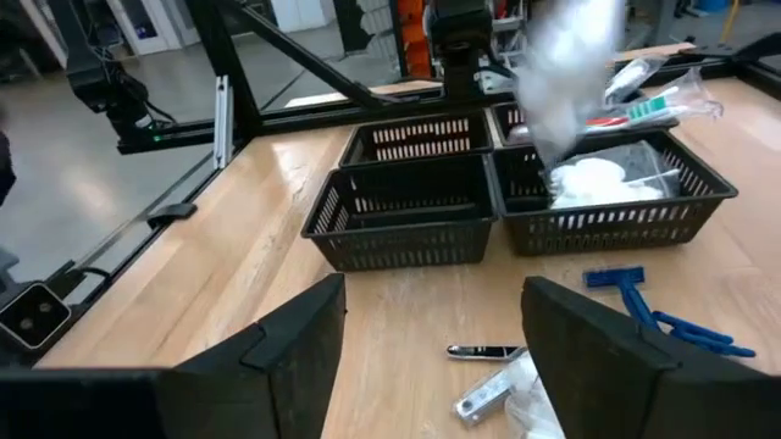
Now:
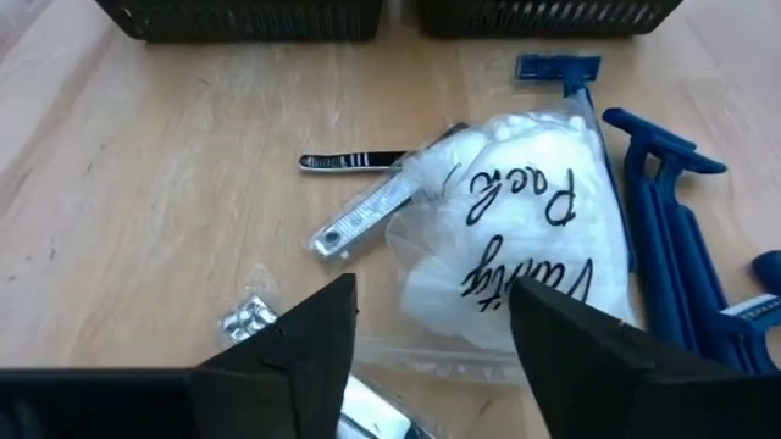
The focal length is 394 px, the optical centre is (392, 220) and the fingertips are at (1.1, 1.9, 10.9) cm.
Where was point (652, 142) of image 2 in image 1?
[688, 334]
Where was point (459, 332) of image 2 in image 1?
out of view
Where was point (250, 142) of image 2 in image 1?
[411, 336]
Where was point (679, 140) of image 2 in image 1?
[711, 333]
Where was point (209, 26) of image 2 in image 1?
[380, 259]
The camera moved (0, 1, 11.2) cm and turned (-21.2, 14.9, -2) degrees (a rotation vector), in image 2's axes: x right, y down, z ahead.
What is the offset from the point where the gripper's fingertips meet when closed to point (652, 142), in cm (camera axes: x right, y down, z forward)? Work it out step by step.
In image 1: (688, 334)
Lens distortion: small
Corrected for the turn = (688, 334) rotated by (21.2, -14.9, 2) degrees = (543, 186)
Disparity in x = 543 - 652 = -109 px
Pixels from centre = 543 - 392 = 151 px
Depth = (focal length * move right - pixels from centre * move ahead) / disparity = (394 * 0 - 151 * 11.2) / (-109) = (0 - 1691.2) / (-109) = -1691.2 / (-109) = 15.5 cm
Right of the camera = (x - centre x) * depth / focal length = (652 - 392) * 15.5 / 394 = 10.2 cm
Down from the camera = (y - centre y) * depth / focal length = (142 - 220) * 15.5 / 394 = -3.1 cm
Offset = (right, down, depth) - fingertips = (10.2, -3.1, 15.5) - (1.1, 1.9, 10.9) = (9.1, -5.0, 4.6) cm
Between the fingers? no
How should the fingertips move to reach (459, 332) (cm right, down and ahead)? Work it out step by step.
In image 1: out of view, so can't triangulate
Depth ~ 11.2 cm
Right of the camera = (x - centre x) * depth / focal length = (459 - 392) * 11.2 / 394 = 1.9 cm
Down from the camera = (y - centre y) * depth / focal length = (332 - 220) * 11.2 / 394 = 3.2 cm
Offset = (right, down, depth) - fingertips = (1.9, 3.2, 11.2) - (1.1, 1.9, 10.9) = (0.8, 1.3, 0.3) cm
Between the fingers? maybe
